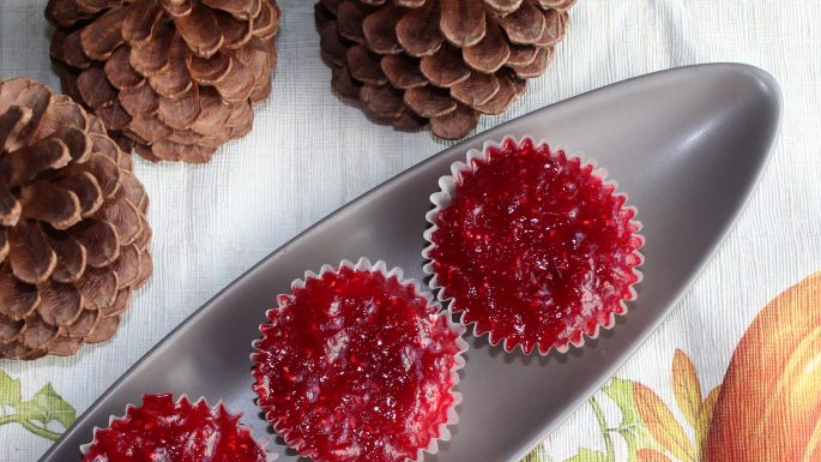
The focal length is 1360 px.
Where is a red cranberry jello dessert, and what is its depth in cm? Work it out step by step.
Position in the image: (360, 371)
Edges: (308, 275), (409, 461)
Apparent span = sqrt((409 - 308)^2 + (461 - 275)^2) = 212 px
Actual span ≈ 6.5 cm
Distance = focal length * actual span / apparent span = 1360 * 6.5 / 212 = 41.7 cm
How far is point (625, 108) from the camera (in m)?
0.451
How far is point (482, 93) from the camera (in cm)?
42.9
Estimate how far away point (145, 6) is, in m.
0.411
